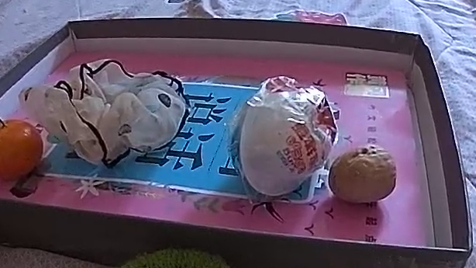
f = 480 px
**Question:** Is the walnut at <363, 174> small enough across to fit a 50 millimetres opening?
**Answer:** yes

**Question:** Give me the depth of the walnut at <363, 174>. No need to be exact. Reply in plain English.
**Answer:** 219 millimetres or so.

